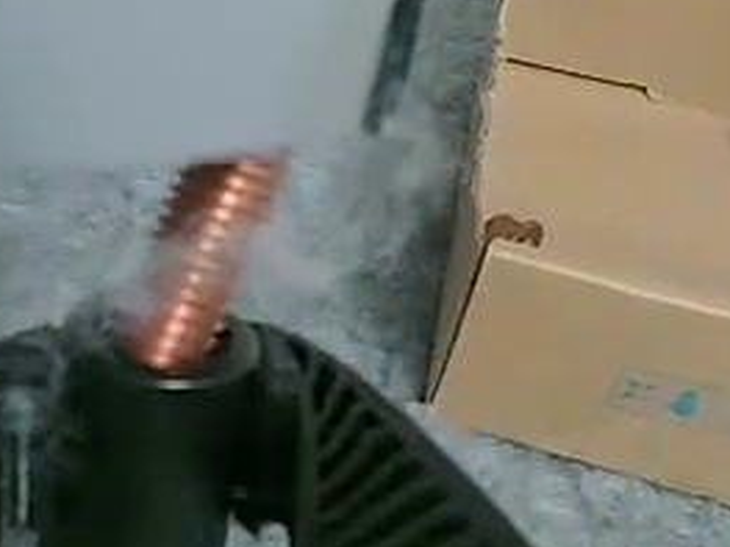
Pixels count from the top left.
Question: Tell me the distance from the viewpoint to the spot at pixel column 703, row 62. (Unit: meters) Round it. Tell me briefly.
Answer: Approximately 0.38 m.

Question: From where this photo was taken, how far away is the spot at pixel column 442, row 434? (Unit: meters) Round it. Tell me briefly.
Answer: Estimated at 0.28 m.

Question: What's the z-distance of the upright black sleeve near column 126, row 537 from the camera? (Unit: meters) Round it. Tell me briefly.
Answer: Estimated at 0.12 m.

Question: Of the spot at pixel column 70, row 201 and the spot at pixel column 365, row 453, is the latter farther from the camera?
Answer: No.

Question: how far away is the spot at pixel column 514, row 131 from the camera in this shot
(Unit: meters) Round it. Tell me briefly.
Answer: Roughly 0.36 m.

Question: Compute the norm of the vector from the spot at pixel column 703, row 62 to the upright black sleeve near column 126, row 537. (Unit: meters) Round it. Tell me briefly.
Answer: Estimated: 0.31 m.

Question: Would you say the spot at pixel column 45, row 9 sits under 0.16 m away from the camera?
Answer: Yes.

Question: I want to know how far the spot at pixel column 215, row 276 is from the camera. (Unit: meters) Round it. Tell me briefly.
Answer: 0.11 m, roughly.

